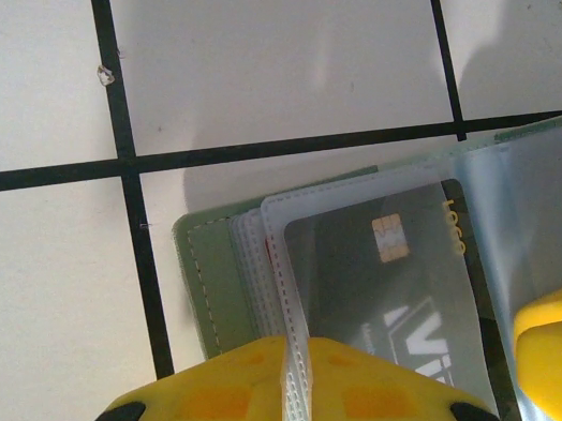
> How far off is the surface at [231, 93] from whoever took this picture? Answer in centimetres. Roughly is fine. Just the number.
11
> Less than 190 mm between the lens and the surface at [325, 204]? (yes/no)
yes
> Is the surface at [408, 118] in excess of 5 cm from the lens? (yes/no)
yes
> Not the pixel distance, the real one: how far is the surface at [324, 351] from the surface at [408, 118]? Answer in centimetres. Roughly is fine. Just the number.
8
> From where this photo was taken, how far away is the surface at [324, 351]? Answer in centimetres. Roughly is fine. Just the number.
8
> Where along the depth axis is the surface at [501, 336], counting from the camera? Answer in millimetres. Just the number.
116
